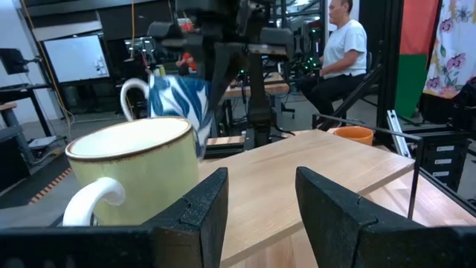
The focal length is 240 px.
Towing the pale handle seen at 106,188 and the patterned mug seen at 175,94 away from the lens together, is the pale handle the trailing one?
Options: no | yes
yes
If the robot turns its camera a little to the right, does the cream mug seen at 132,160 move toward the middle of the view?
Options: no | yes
no
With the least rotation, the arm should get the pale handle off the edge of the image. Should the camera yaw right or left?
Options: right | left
right
